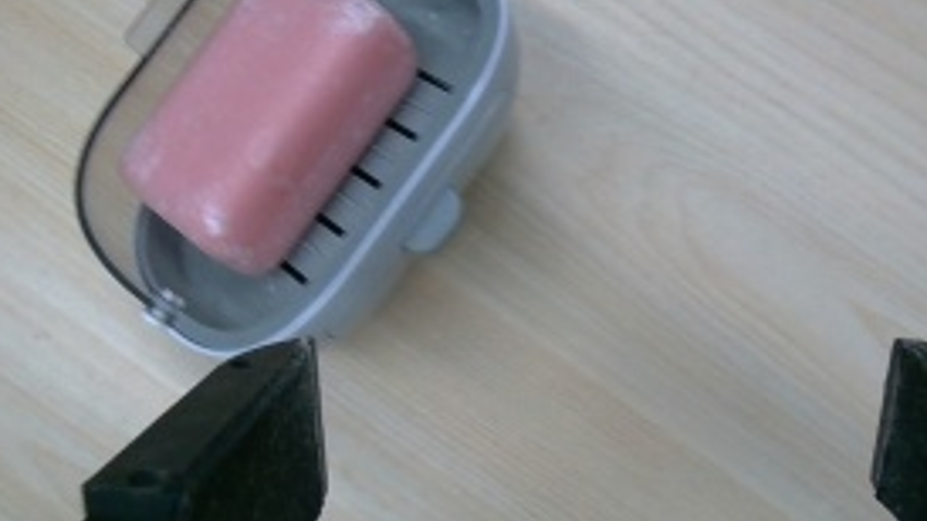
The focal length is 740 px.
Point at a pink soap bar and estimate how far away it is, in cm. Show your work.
Pixel: (262, 126)
Edge pixels: (196, 58), (346, 169)
Apparent size = sqrt((346 - 196)**2 + (169 - 58)**2) = 187 px
Real size ~ 4.7 cm
Depth = focal length * real size / apparent size = 740 * 4.7 / 187 = 18.6 cm
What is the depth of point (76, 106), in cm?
24.9
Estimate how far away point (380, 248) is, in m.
0.20
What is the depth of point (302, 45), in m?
0.18
